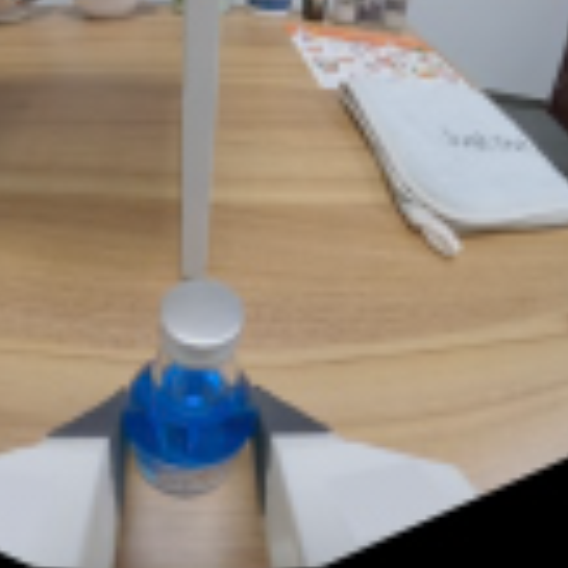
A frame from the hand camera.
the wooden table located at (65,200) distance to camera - 0.249 m.
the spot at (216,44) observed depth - 0.134 m.
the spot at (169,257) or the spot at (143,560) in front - The spot at (143,560).
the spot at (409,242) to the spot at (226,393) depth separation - 0.161 m.
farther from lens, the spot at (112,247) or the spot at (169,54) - The spot at (169,54).
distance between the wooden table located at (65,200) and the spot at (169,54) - 0.246 m.
